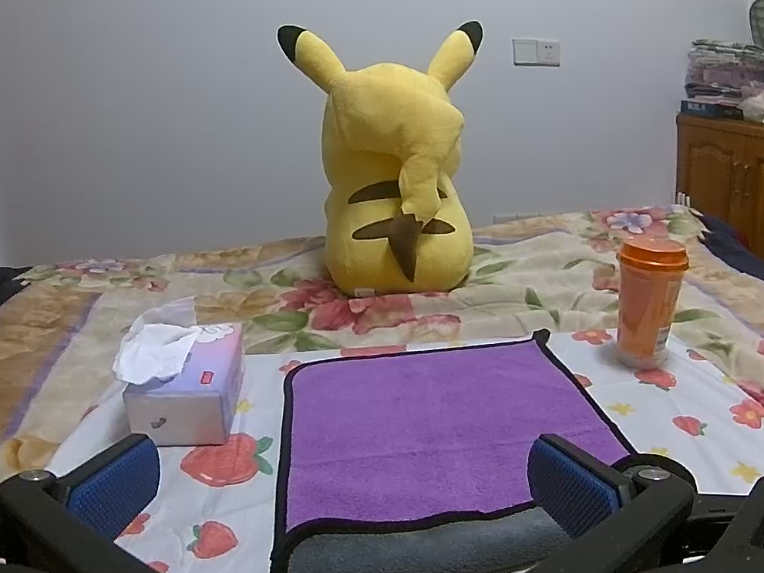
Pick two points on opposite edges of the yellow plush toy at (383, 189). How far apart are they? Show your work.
Physical span ≈ 35.4 cm
Opposite edges: (380, 64), (386, 292)
Span in the image = √((386 − 380)² + (292 − 64)²) = 228 px
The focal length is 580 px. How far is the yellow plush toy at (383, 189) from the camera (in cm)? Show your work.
Depth = focal length × physical span / span in the image = 580 × 35.4 / 228 = 90.1 cm
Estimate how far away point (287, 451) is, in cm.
47.9
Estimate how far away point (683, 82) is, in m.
1.78
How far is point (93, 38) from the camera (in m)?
1.60
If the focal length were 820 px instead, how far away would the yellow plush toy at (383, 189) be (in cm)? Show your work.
Depth = focal length × physical span / span in the image = 820 × 35.4 / 228 = 127.3 cm
